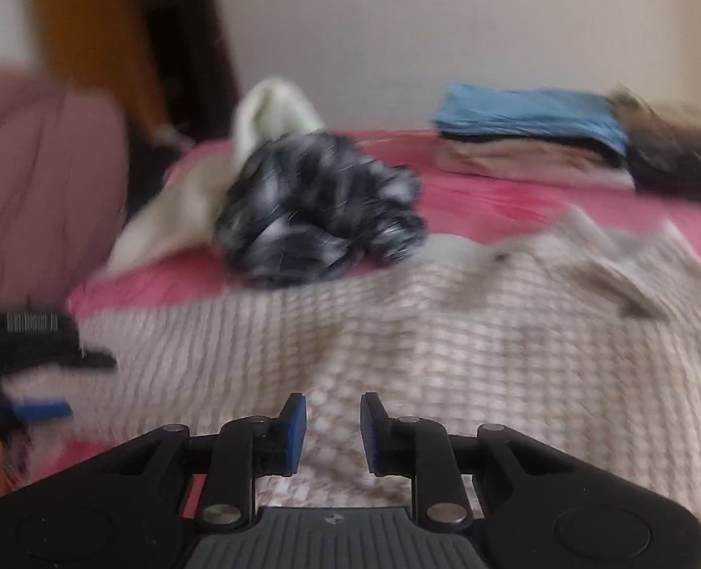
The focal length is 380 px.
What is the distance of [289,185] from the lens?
1.139 ft

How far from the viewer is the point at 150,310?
0.349 metres

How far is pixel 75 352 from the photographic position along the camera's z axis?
0.653ft

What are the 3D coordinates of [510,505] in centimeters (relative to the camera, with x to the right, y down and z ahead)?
(2.8, 3.7, 5.4)

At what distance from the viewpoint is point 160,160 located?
0.578 meters

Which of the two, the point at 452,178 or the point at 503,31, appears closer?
the point at 452,178

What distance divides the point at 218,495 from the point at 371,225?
0.321m

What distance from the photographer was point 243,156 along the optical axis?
0.364m

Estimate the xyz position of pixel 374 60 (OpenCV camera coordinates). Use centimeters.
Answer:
(10.1, -88.8, 135.0)

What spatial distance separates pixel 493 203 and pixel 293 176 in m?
0.252

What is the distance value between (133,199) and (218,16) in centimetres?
150.9

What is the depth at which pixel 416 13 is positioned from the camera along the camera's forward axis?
3.825ft

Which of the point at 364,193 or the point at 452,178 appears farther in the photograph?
the point at 452,178

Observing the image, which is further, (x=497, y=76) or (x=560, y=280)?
(x=497, y=76)

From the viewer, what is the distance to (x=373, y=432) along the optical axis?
0.305 ft

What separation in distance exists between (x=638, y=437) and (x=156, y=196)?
60.7cm

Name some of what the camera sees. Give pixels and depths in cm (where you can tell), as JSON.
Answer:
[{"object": "beige-and-white checked knit garment", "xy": [493, 344], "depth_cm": 22.7}, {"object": "cream garment", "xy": [275, 111], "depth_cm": 36.4}, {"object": "mauve quilt", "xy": [12, 173]}, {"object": "crumpled dark plaid garment", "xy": [323, 209], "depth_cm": 34.9}]

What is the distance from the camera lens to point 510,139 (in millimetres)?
464
